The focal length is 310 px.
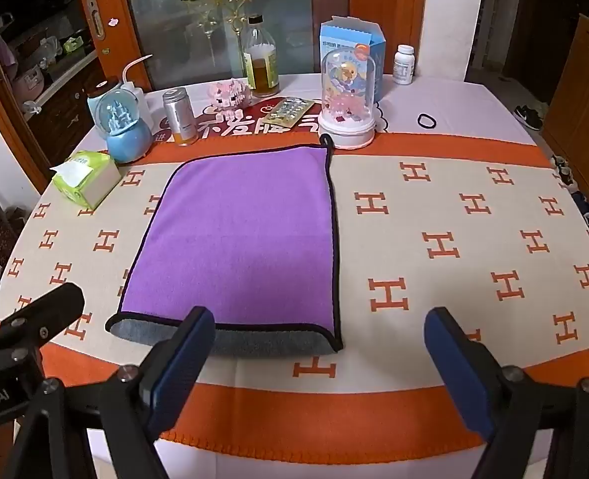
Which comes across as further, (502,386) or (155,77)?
(155,77)

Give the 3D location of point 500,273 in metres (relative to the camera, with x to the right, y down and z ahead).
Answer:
(0.283, 0.050, 0.351)

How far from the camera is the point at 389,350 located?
31.6cm

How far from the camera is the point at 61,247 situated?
44.6 cm

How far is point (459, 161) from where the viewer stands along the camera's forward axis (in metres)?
0.486

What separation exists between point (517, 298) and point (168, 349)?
0.414 meters

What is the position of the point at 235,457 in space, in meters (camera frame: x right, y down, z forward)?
(-0.067, 0.229, 0.258)

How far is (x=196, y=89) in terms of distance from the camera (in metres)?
0.741

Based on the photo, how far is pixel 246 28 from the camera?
67.5 cm

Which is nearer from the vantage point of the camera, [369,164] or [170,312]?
[170,312]

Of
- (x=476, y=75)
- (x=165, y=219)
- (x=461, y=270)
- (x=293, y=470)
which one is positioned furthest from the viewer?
(x=476, y=75)

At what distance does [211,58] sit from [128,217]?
576 mm

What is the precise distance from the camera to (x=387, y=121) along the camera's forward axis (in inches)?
22.48

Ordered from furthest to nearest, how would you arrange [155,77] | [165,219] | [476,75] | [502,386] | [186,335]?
[476,75]
[155,77]
[165,219]
[186,335]
[502,386]

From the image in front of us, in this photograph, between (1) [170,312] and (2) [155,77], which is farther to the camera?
(2) [155,77]

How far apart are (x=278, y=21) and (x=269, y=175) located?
1.685 feet

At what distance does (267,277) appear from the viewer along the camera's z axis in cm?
38.2

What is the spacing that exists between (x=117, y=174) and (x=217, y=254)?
0.309m

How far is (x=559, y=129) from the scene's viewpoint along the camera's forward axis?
143.6 cm

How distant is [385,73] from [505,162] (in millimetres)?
425

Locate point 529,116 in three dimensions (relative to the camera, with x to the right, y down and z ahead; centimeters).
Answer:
(186.3, -97.9, 175.7)

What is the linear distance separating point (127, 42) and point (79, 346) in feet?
2.659

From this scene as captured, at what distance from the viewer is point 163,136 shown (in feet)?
1.996
